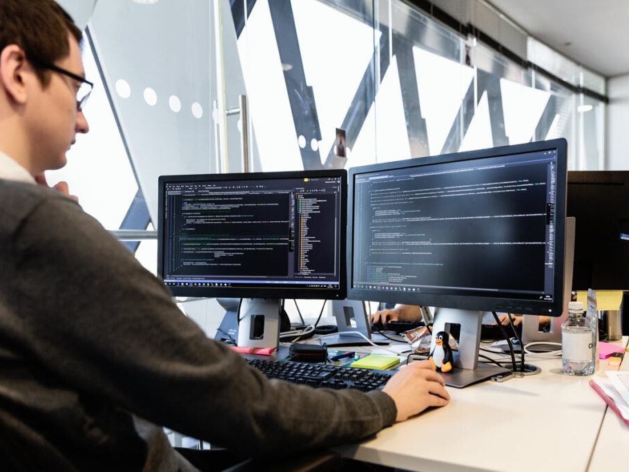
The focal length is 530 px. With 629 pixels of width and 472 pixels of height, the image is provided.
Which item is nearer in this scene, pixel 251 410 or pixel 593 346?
pixel 251 410

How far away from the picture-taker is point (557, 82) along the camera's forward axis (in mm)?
7143

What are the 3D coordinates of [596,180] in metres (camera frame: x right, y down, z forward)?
(0.91, -0.18, 1.67)

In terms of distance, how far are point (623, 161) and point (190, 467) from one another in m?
9.09

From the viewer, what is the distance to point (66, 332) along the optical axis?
59 centimetres

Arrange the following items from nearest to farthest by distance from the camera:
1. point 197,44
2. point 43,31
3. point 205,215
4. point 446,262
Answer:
point 43,31 → point 446,262 → point 205,215 → point 197,44

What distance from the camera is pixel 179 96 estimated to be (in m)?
2.62

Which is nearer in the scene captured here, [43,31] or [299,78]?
[43,31]

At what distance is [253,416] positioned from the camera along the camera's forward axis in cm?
66

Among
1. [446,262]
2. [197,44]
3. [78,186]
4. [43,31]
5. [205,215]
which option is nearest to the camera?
[43,31]

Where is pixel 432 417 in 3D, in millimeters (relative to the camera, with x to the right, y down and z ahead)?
(216, 332, 957)

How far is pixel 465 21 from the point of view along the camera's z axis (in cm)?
501

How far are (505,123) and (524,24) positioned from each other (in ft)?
3.81

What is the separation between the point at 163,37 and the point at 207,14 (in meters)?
0.33

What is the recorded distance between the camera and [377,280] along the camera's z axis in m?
1.41

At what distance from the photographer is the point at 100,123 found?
2316 millimetres

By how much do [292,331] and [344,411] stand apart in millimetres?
1078

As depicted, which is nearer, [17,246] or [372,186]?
[17,246]

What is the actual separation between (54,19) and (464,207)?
897mm

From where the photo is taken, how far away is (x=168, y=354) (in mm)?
604

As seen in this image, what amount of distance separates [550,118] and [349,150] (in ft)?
14.9

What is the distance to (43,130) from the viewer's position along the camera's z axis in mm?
752

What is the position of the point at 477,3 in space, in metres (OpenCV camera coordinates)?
(1.62, -2.31, 5.19)
